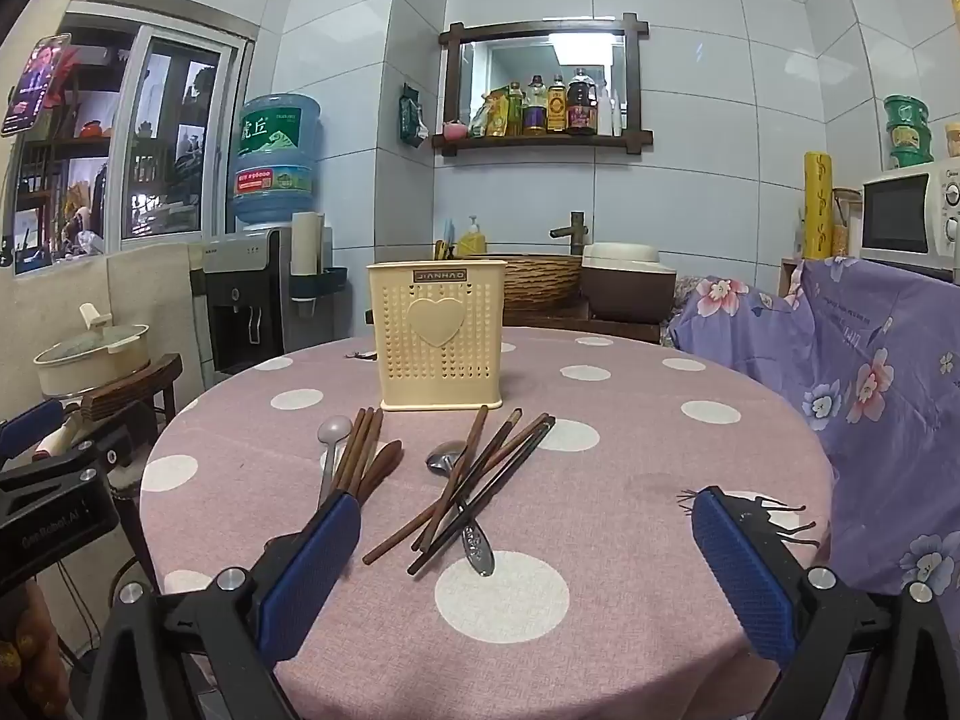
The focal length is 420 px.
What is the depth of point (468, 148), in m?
1.337
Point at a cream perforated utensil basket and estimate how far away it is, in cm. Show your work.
Position in the image: (436, 310)
Endpoints: (436, 261), (440, 408)
Span in pixels = √((440 - 436)² + (408 - 261)²) = 147 px
Real span ≈ 15.4 cm
Depth = focal length · real span / span in pixels = 420 · 15.4 / 147 = 44.0 cm
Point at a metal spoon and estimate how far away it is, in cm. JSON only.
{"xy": [335, 429], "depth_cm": 35.4}
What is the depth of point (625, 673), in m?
0.145
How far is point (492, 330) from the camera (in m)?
0.418
